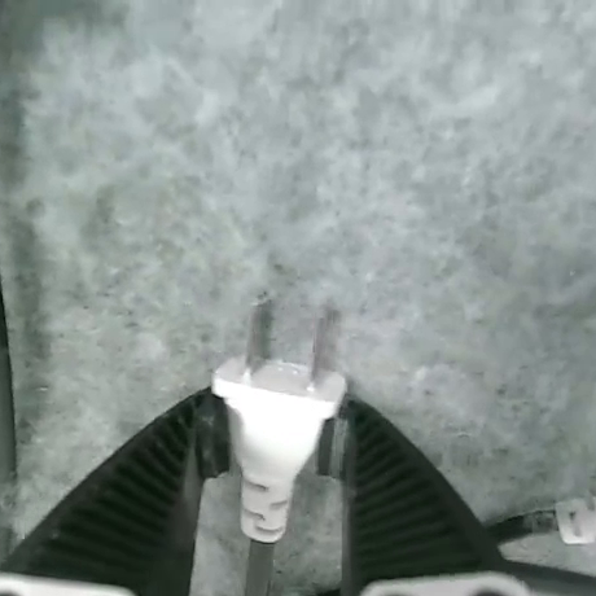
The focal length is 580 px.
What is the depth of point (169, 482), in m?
0.097
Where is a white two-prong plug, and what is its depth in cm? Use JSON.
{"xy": [281, 402], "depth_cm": 11.0}
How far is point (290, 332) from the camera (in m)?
0.117
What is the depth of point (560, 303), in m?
0.113
